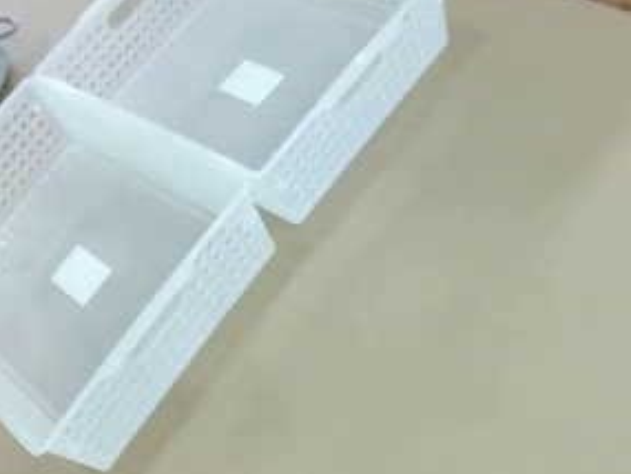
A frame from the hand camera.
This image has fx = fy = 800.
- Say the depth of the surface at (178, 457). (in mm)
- 499 millimeters
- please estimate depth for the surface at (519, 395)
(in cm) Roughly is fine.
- 44 centimeters
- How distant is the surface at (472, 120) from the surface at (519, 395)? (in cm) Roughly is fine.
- 21 centimeters
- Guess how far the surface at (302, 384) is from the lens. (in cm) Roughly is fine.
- 50 centimeters
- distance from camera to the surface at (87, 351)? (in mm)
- 569 millimeters
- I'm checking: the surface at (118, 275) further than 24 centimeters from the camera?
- yep
